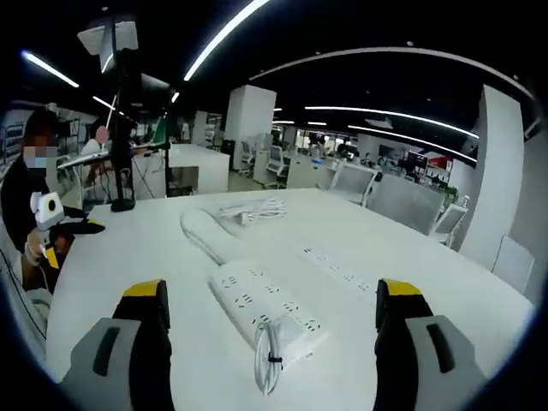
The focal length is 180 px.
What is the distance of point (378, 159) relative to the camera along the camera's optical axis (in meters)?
3.880

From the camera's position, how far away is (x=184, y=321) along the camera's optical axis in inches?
7.82

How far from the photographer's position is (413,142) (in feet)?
10.982

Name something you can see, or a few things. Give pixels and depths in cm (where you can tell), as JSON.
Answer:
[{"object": "wide white multi-socket power strip", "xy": [264, 301], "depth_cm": 23.5}, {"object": "coiled white cable", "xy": [268, 363]}, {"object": "glossy white desk", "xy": [137, 257], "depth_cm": 29.2}, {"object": "slimmer white strip", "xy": [338, 269], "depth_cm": 37.7}]

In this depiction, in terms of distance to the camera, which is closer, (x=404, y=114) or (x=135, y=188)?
(x=135, y=188)

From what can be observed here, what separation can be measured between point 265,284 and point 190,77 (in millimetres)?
4939

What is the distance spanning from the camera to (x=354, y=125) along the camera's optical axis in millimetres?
4109

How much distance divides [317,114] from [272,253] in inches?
190.21

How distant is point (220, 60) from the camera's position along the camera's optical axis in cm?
274.5

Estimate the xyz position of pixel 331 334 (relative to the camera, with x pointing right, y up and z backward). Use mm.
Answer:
(89, -198, -213)

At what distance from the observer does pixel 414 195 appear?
2.492 ft

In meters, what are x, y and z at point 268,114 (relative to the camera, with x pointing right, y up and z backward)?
(-0.121, 2.316, -4.243)

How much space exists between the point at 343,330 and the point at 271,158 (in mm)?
3510

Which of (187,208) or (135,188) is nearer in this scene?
(187,208)

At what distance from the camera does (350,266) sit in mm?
390

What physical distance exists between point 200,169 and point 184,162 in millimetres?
217

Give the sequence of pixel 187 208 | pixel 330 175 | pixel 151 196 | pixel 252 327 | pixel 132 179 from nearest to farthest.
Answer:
pixel 252 327
pixel 187 208
pixel 132 179
pixel 151 196
pixel 330 175

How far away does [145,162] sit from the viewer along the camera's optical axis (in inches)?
60.62
